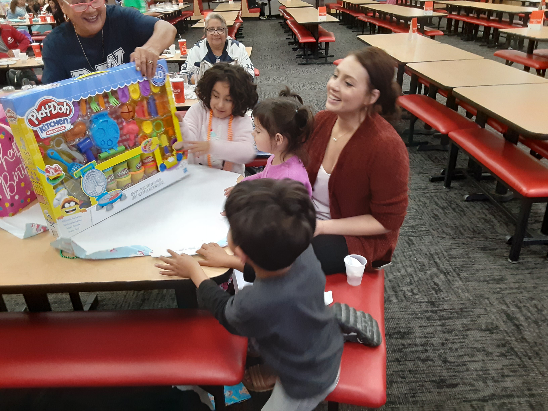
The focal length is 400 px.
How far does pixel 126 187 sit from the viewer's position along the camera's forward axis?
4.14 ft

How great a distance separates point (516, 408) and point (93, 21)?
88.4 inches

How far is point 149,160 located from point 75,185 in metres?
0.29

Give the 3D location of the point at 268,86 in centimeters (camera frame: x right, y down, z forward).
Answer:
(-7, -164, 544)

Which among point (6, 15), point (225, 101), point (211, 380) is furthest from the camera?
point (6, 15)

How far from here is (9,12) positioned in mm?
7773

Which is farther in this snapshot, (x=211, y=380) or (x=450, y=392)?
(x=450, y=392)

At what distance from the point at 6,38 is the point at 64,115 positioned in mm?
5608

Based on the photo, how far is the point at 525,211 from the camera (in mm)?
2033

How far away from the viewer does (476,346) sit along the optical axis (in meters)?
1.71

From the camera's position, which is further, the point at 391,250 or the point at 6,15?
the point at 6,15

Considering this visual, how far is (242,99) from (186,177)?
0.46 meters

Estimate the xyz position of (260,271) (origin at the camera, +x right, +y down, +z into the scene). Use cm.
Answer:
(-3, 15, 91)

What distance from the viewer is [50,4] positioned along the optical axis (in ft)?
7.87

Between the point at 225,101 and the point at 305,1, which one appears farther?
the point at 305,1

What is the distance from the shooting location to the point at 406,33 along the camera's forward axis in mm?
4648

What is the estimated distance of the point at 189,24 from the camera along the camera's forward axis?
1280cm

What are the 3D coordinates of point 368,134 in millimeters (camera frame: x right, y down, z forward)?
(327, -246, 1366)

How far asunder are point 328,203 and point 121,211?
0.78m

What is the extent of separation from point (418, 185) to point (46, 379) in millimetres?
2705

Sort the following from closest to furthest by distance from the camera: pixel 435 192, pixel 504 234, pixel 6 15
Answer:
1. pixel 504 234
2. pixel 435 192
3. pixel 6 15

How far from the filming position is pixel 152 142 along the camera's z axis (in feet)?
4.30

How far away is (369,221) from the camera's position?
1.39 metres
